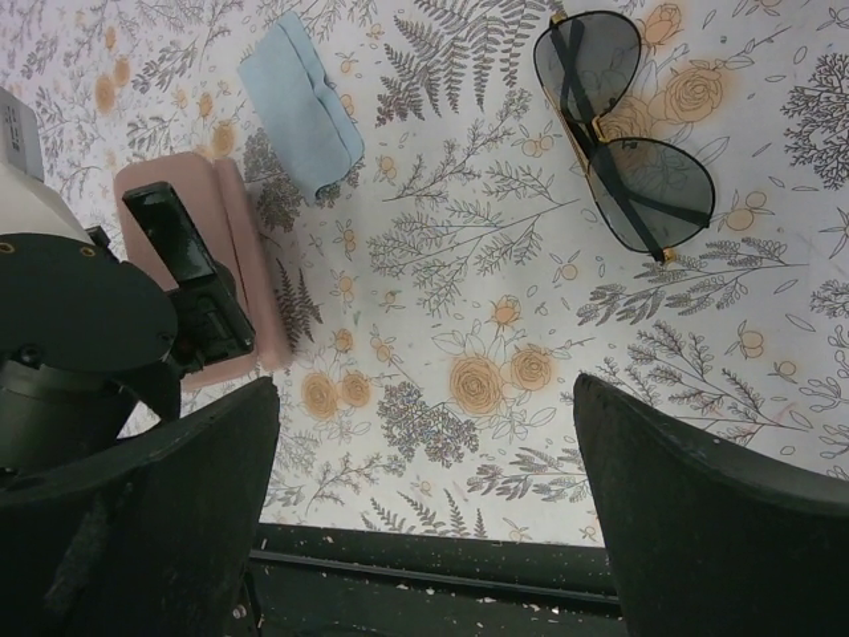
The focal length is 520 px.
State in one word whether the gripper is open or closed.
Open
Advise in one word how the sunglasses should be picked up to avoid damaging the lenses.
Gently
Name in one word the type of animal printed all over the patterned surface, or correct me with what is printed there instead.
Plants
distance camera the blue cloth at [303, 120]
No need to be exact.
16in.
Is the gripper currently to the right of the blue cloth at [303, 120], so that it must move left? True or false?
True.
